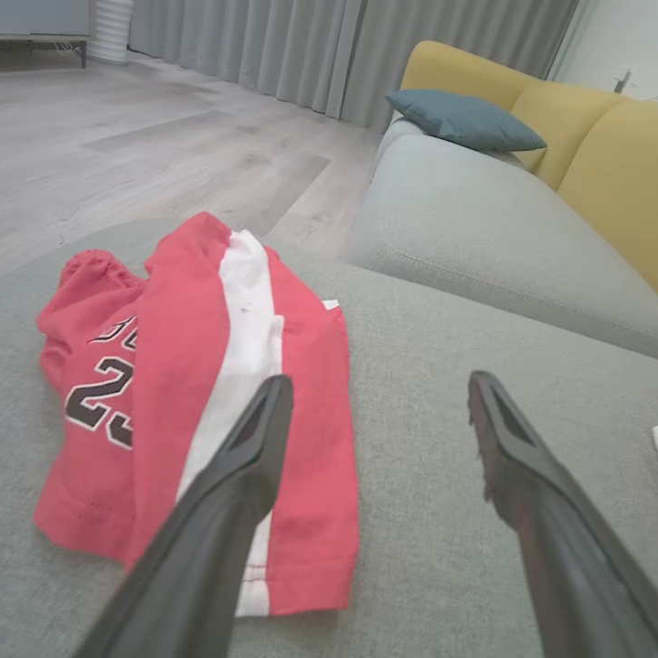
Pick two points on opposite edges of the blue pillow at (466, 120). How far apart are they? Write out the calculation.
Real size ~ 64.0 cm
Edges: (388, 95), (545, 146)
Apparent size = sqrt((545 - 388)**2 + (146 - 95)**2) = 165 px
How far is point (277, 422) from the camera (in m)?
0.09
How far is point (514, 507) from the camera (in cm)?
7.9
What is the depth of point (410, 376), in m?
0.30
